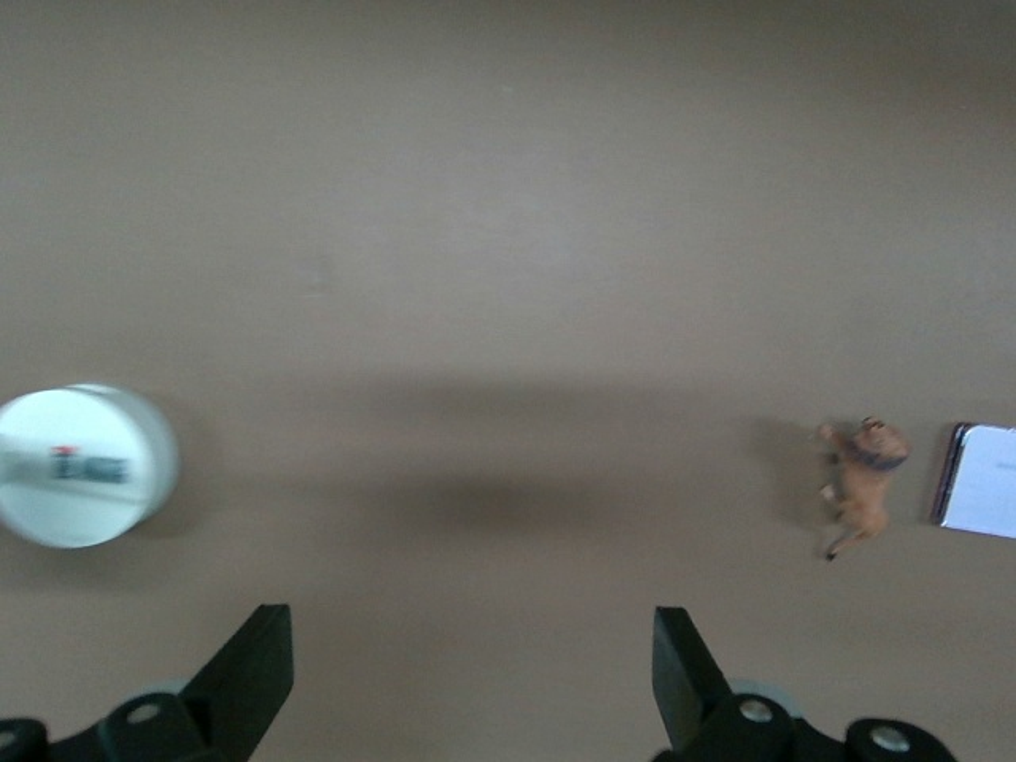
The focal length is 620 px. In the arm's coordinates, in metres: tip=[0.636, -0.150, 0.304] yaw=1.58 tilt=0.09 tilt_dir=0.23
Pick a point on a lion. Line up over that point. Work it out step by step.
Lion: at (859, 484)
Where the gripper would land: (491, 398)
Error right in the picture ≈ 0.266 m
Error up in the picture ≈ -0.061 m
Picture right, in the arm's axes = (cos(yaw), sin(yaw)) = (cos(1.58), sin(1.58)) = (-0.009, 1.000)
Picture up, in the arm's axes = (-sin(yaw), cos(yaw)) = (-1.000, -0.009)
Move = error right · picture right + error up · picture up = 0.266 · (-0.009, 1.000) + (-0.061) · (-1.000, -0.009) = (0.059, 0.267) m
Goal = tip + move = (0.636, -0.150) + (0.059, 0.267) = (0.695, 0.117) m
Distance to move = √(0.059² + 0.267²) = 0.273 m
Lined up before the move (within 0.02 m)? 0.273 ≥ 0.02, so no
